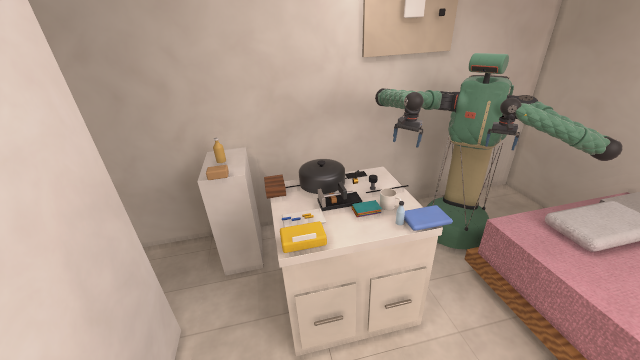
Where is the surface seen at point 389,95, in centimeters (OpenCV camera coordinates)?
(37.8, -46.0, 153.6)

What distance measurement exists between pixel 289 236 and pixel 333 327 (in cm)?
65.9

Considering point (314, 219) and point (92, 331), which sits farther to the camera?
point (314, 219)

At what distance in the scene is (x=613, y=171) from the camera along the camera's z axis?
7.158ft

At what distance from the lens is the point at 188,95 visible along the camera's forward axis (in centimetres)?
206.5

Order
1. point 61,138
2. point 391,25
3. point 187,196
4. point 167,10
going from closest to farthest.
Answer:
point 61,138, point 167,10, point 391,25, point 187,196

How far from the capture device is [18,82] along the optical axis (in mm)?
867

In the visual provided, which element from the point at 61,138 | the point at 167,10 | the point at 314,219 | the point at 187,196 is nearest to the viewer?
the point at 61,138

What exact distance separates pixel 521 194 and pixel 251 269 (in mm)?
2853

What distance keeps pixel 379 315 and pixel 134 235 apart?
138.3 cm

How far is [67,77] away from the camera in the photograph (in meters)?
1.856

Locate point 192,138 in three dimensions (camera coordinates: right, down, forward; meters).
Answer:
(-0.999, -0.325, 2.213)

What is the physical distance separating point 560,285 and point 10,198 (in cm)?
227.6

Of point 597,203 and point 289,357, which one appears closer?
point 289,357

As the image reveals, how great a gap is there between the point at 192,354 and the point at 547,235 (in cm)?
228.3

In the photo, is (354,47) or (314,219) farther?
(354,47)

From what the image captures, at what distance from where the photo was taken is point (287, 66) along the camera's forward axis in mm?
2122

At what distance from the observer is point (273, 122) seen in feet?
7.531

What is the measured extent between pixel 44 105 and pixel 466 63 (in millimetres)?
2744

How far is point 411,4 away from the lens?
2038 millimetres

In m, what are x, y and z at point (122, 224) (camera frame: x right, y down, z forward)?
(-0.929, 0.209, 1.328)

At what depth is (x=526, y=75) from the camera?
2612 mm

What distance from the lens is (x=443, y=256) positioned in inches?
89.93
